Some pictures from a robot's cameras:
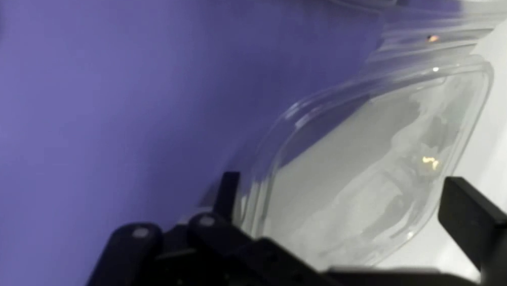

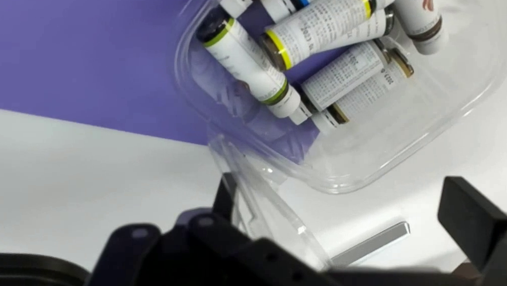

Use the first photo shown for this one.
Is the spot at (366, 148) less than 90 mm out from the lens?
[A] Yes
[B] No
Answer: B
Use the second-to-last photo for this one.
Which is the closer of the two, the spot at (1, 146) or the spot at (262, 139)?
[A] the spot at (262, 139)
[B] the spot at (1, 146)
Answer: B
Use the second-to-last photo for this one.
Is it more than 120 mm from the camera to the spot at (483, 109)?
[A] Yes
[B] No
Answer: A
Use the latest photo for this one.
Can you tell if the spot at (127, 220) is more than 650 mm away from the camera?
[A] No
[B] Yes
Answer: A
